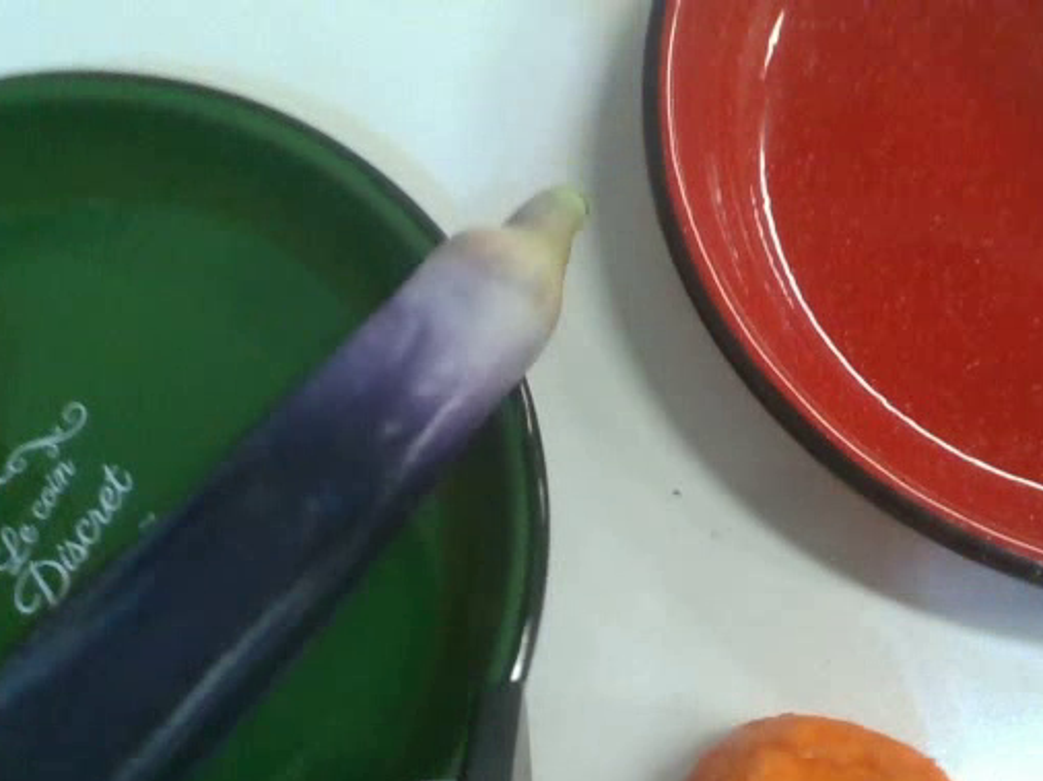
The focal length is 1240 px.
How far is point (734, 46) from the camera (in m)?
0.312
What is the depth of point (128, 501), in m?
0.291
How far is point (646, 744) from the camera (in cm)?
27.7
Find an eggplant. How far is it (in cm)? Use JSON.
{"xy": [260, 598], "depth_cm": 23.5}
